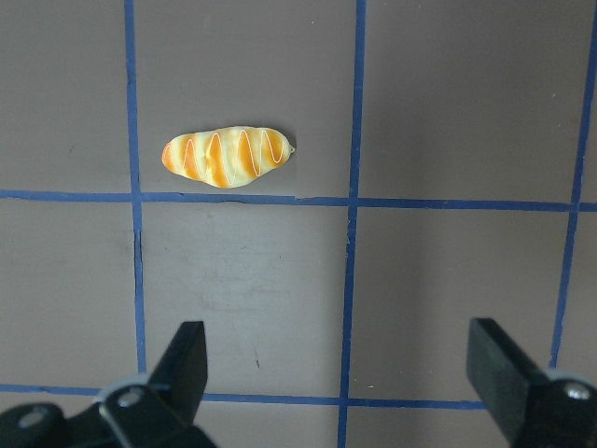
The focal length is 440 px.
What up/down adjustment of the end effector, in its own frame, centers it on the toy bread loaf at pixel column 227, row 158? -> Up: 4.4 cm.
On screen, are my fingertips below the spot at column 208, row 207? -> Yes.
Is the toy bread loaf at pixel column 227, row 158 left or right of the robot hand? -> Left.
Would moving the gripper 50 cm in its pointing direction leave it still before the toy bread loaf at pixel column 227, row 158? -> No.
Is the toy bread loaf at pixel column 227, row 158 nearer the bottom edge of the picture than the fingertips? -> No.
